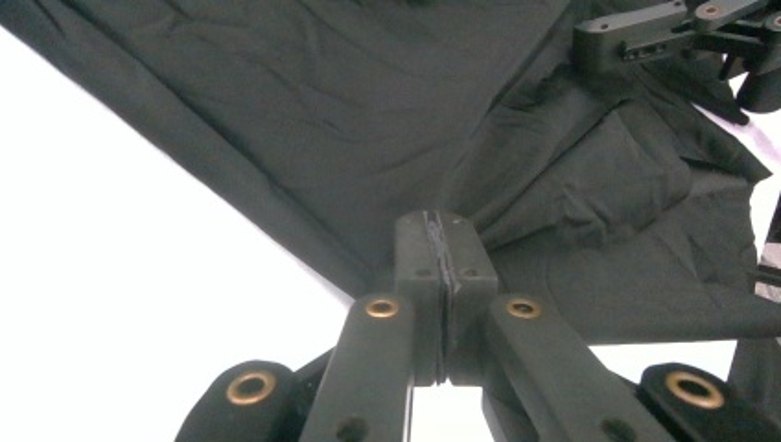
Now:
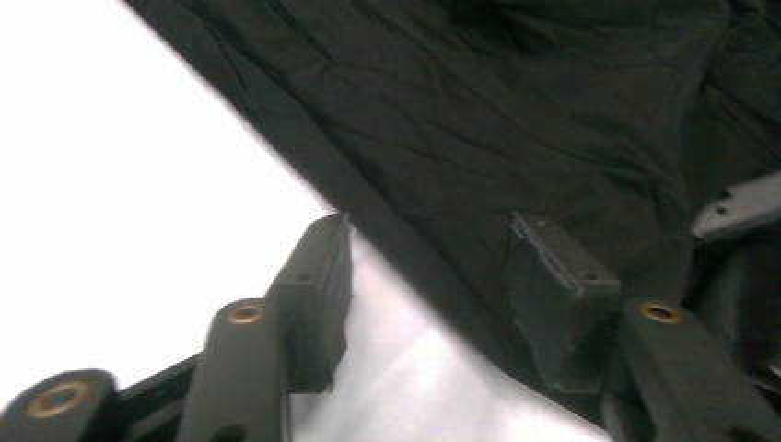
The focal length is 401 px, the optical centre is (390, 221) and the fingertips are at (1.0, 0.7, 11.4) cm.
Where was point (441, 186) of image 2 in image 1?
[325, 155]
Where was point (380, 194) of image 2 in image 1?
[254, 164]
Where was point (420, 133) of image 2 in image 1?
[295, 96]
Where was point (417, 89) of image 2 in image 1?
[289, 46]
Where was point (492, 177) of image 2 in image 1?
[383, 142]
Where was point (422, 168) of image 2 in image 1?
[300, 135]
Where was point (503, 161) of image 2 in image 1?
[395, 124]
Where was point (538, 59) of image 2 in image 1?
[427, 6]
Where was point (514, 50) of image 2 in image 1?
[406, 6]
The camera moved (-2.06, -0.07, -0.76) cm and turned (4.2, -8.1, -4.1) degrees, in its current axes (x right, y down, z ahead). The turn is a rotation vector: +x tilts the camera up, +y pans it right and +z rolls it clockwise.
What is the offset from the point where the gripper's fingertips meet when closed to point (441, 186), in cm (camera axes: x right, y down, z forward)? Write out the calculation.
Match in image 1: (325, 155)
Lens distortion: small
Corrected for the turn = (325, 155) rotated by (-4.2, 8.1, 4.1) degrees = (386, 183)
Shift in x = 386 − 441 = -55 px
Pixels from centre = 386 − 390 = -4 px
Depth = (focal length × move right − pixels from centre × move ahead) / shift = (401 × (-2.06) − (-4) × (-0.76)) / (-55) = (-826.06 − 3.04) / (-55) = -829.1 / (-55) = 15.1 cm
Right of the camera = (x − centre x) × depth / focal length = (441 − 390) × 15.1 / 401 = 1.9 cm
Down from the camera = (y − centre y) × depth / focal length = (186 − 221) × 15.1 / 401 = -1.3 cm
From the fingertips = (right, down, depth) − fingertips = (1.9, -1.3, 15.1) − (1.0, 0.7, 11.4) = (0.9, -2.0, 3.7) cm
Between the fingers? no
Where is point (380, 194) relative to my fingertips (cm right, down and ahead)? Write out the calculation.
Match in image 1: (254, 164)
Lens distortion: small
Corrected for the turn = (254, 164) rotated by (-4.2, 8.1, 4.1) degrees = (319, 188)
Shift in x = 319 − 380 = -61 px
Pixels from centre = 319 − 390 = -71 px
Depth = (focal length × move right − pixels from centre × move ahead) / shift = (401 × (-2.06) − (-71) × (-0.76)) / (-61) = (-826.06 − 53.96) / (-61) = -880.02 / (-61) = 14.4 cm
Right of the camera = (x − centre x) × depth / focal length = (380 − 390) × 14.4 / 401 = -0.4 cm
Down from the camera = (y − centre y) × depth / focal length = (194 − 221) × 14.4 / 401 = -1.0 cm
From the fingertips = (right, down, depth) − fingertips = (-0.4, -1.0, 14.4) − (1.0, 0.7, 11.4) = (-1.4, -1.7, 3.0) cm
Between the fingers? no
